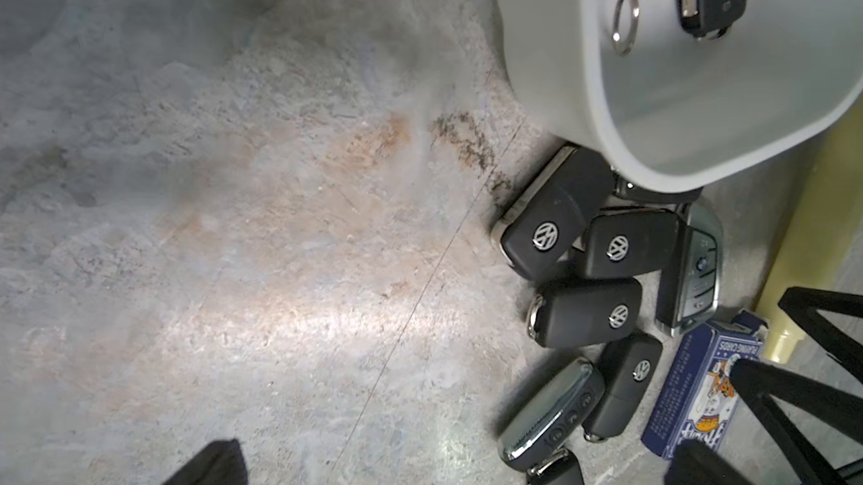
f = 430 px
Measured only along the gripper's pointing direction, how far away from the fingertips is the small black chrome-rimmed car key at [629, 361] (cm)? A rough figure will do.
about 12 centimetres

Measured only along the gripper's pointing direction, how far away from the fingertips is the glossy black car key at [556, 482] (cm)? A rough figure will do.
about 9 centimetres

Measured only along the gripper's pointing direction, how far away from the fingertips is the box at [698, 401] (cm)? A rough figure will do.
about 14 centimetres

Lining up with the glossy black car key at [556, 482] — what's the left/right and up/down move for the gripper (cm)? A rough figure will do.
right by 6 centimetres and down by 15 centimetres

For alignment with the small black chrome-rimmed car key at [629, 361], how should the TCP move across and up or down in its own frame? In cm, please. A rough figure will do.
right by 10 centimetres and down by 9 centimetres

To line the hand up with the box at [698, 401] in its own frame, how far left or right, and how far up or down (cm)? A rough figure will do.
right by 16 centimetres and down by 14 centimetres

